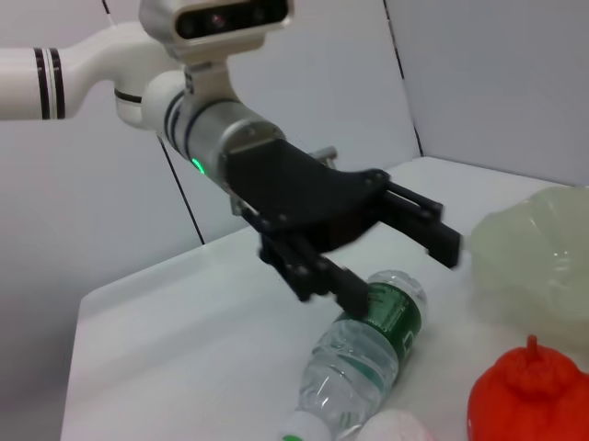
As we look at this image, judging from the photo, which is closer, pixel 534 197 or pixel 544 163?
pixel 534 197

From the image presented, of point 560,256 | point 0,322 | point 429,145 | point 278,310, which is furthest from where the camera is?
point 429,145

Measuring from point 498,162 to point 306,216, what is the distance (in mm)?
558

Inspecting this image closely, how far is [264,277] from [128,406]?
227mm

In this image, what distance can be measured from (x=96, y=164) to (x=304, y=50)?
0.353m

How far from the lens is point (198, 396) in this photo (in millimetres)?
490

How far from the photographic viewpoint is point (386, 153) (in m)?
0.943

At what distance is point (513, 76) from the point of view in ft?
2.192

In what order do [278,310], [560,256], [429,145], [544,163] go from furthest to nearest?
[429,145] → [544,163] → [278,310] → [560,256]

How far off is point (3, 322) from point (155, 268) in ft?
0.740

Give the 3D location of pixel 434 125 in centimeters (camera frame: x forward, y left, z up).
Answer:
(88.7, -21.3, 15.3)

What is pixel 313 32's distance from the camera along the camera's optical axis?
85.2 cm

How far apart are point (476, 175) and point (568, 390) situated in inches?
20.66

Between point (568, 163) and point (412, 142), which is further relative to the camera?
point (412, 142)

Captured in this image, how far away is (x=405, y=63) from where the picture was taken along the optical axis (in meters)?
0.890

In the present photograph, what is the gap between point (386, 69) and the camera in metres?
0.904

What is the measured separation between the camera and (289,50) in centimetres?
84.8

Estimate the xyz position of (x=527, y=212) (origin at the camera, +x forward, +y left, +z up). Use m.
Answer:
(0.510, -0.206, 0.008)

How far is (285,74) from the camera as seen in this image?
85.5 cm

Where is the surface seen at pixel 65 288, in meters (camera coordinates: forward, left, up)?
(0.832, 0.347, -0.099)

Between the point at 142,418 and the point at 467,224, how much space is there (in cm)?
40.3

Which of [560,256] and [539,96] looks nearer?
[560,256]

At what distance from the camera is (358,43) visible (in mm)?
878
